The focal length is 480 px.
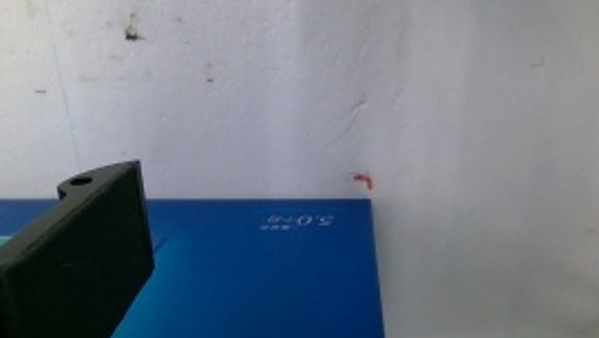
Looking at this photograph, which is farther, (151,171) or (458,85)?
(151,171)

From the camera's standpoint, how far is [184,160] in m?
0.26

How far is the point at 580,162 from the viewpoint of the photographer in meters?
0.24

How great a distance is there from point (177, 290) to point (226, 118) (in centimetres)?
9.9

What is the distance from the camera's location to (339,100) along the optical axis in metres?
0.24

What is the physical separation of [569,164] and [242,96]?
17.1 cm

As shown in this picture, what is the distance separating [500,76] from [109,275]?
20.4 centimetres

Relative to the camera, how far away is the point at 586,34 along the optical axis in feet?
0.72

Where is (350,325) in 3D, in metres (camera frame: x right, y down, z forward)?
(0.017, 0.051, 0.155)

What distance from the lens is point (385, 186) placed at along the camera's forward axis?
0.25 metres

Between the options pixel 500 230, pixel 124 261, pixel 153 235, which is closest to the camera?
pixel 124 261

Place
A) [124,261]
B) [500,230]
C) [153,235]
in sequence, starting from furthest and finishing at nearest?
[500,230] → [153,235] → [124,261]

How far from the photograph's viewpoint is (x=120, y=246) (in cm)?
9.0

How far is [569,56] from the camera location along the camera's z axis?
222mm

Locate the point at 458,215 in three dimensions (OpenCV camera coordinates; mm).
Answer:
(85, 25, 252)

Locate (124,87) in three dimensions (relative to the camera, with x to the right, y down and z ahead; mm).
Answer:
(-88, -41, 248)

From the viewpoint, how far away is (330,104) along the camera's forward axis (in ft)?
0.79

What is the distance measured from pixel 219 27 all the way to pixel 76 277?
180 mm

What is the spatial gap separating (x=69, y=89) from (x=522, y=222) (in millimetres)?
246

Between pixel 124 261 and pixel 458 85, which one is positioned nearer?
pixel 124 261

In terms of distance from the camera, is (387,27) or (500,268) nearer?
(387,27)

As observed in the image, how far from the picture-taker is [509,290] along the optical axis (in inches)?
10.36

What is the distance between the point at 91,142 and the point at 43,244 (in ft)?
0.68
